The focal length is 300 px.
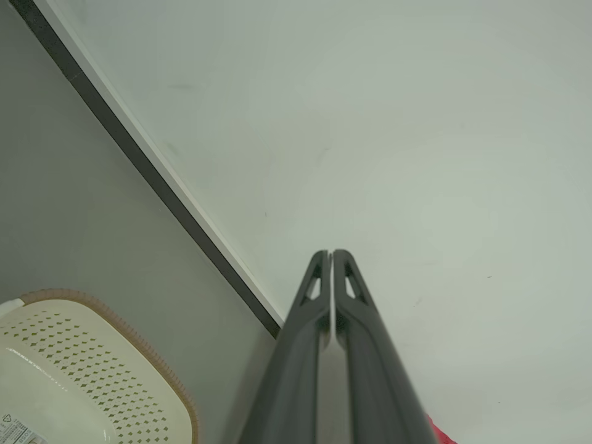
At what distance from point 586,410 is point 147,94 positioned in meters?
1.497

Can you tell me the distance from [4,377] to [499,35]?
2.652ft

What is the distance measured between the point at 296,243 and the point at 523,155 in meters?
0.480

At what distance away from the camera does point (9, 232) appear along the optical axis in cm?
44.1

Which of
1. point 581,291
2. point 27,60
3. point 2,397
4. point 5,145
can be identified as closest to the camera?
point 2,397

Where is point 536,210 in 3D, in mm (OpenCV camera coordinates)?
(472, -24, 545)

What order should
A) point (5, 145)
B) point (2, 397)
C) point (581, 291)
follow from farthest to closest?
1. point (581, 291)
2. point (5, 145)
3. point (2, 397)

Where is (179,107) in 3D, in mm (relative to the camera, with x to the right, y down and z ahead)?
(-214, -212, 584)

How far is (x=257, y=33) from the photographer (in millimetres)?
492

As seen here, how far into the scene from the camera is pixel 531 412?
0.880 metres

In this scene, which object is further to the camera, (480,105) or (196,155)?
(196,155)

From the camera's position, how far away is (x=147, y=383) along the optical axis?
0.417 meters

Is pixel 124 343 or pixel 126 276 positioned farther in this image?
pixel 126 276

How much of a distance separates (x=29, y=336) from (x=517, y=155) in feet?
2.514

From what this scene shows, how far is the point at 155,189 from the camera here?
689 millimetres

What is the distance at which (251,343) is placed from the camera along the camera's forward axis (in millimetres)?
803

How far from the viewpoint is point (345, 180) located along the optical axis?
1.944ft

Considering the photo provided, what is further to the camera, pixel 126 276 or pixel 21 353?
pixel 126 276

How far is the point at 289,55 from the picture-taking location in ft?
1.632

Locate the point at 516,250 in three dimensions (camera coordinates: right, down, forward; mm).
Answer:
(471, 59, 596)

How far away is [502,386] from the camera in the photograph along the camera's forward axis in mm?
840

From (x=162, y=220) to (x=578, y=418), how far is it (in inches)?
55.33

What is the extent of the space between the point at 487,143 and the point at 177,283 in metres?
0.672
